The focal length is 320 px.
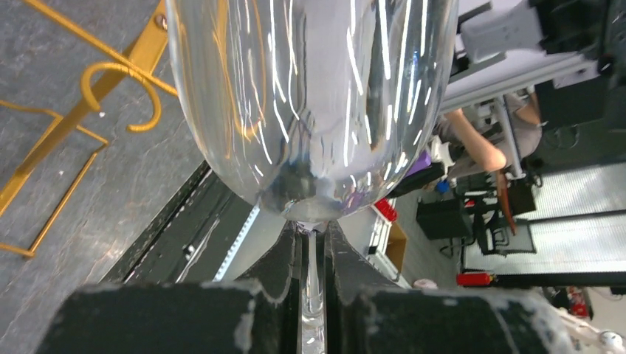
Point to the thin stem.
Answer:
(314, 284)

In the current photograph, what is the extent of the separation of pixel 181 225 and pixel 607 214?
408.2cm

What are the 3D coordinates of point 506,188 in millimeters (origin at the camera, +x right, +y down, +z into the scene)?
(1931, 103, 3269)

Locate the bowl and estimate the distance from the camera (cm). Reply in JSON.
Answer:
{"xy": [309, 103], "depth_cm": 7.9}

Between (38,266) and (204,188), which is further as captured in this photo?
(204,188)

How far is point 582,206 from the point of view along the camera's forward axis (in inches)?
130.57

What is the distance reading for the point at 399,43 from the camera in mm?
76

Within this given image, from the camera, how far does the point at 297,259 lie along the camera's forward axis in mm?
90

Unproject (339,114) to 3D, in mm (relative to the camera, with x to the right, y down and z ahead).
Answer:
(5, -16, 80)

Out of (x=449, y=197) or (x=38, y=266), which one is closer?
(x=38, y=266)

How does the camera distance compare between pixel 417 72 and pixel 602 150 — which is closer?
pixel 417 72

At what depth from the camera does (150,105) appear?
0.504m

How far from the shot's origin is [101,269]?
40.6cm

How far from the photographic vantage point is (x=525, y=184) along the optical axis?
319.9 cm

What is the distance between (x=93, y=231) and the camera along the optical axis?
1.339ft

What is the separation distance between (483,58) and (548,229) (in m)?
3.725

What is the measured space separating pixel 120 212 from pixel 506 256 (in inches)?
155.44

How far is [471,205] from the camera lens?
3.826m

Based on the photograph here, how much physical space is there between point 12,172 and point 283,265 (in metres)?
0.437
